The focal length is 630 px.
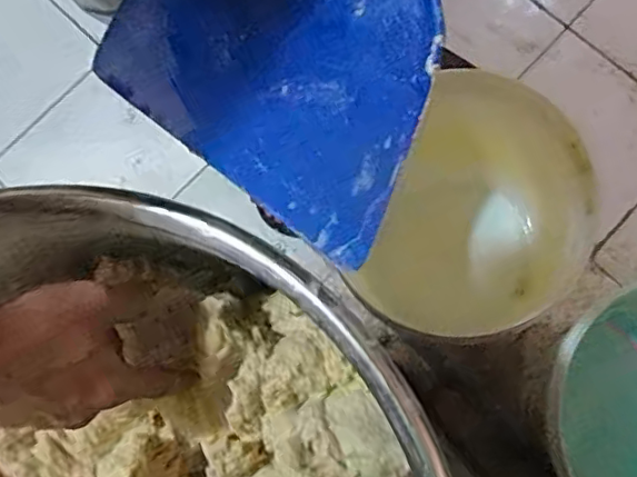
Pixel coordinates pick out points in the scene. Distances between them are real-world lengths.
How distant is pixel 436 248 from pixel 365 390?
0.682 m

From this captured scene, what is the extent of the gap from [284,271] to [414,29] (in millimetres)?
181

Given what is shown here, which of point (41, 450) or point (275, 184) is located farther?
point (41, 450)

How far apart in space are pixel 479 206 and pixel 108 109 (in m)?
0.765

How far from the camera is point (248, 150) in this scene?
0.288m

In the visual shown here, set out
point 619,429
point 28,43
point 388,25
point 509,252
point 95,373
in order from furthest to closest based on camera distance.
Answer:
1. point 28,43
2. point 509,252
3. point 619,429
4. point 95,373
5. point 388,25

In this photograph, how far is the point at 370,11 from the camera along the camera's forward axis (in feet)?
0.818

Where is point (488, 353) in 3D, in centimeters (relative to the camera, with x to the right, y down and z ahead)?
(27.8, 18.7, 100.0)

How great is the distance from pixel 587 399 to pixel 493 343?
0.257m

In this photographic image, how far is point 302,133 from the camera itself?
0.274 metres

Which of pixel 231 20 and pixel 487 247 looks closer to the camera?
pixel 231 20

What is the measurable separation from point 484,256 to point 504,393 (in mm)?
238

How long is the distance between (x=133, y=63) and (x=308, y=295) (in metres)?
0.152

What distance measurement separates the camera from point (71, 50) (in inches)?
52.89

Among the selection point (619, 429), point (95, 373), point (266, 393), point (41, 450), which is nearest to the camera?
point (95, 373)

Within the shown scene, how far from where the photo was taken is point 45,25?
134.2cm

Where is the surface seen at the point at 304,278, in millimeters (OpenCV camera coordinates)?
(-7, 24, 376)

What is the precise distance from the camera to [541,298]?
3.299 ft

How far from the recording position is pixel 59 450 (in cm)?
58.0

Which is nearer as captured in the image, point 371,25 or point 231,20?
point 371,25

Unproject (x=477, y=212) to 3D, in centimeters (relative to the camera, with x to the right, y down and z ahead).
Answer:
(28.2, -4.5, 108.5)

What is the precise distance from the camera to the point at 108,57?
32.1cm

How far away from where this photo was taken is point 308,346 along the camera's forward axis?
0.492m
